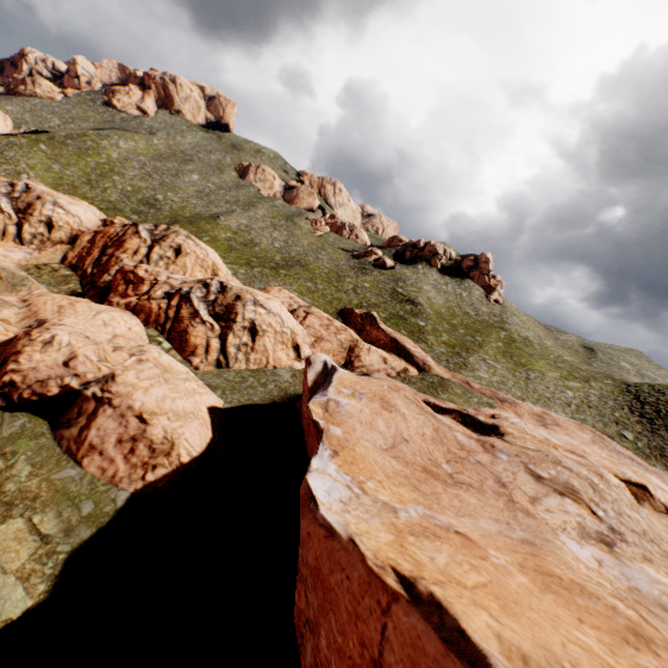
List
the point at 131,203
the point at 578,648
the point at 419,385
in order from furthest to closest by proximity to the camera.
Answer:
the point at 131,203 > the point at 419,385 > the point at 578,648

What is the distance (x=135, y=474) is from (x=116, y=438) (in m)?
2.43

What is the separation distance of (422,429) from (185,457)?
12.8m

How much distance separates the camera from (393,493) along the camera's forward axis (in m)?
13.9

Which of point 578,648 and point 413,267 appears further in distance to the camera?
point 413,267

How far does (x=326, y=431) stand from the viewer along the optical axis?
15764 millimetres

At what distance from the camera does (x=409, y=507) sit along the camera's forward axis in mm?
12915

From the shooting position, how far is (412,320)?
5517cm

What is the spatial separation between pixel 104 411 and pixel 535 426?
3287 centimetres

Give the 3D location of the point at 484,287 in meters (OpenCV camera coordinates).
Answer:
(31.17, -9.63, 77.62)

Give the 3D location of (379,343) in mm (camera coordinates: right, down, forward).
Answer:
(5305, 1079, 43837)

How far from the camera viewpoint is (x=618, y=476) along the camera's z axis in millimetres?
25761

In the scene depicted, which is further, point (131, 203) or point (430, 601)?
point (131, 203)

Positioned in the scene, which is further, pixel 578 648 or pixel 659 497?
pixel 659 497

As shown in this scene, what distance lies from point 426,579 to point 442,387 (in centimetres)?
2953

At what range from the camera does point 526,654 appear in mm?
7036

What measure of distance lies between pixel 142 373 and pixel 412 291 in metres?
50.4

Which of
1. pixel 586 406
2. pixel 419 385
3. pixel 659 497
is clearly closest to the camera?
pixel 659 497

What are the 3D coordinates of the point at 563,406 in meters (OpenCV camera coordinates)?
(25.93, 8.16, 42.15)

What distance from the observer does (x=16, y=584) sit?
575 inches

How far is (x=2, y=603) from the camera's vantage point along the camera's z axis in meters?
14.0

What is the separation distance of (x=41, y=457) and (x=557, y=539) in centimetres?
2408

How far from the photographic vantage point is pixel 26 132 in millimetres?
73140
